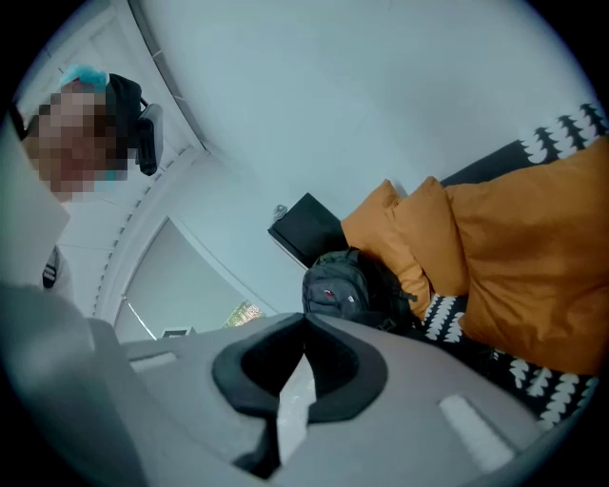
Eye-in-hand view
> What distance separates the backpack at (348, 284) from the camera?
44.7 centimetres.
> Let me know the depth of point (363, 294).
42.7 centimetres.
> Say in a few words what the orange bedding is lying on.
a black-and-white patterned fabric
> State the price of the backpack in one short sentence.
I can't tell the backpack's price from the photo.
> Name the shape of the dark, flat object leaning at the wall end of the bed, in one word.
Rectangular
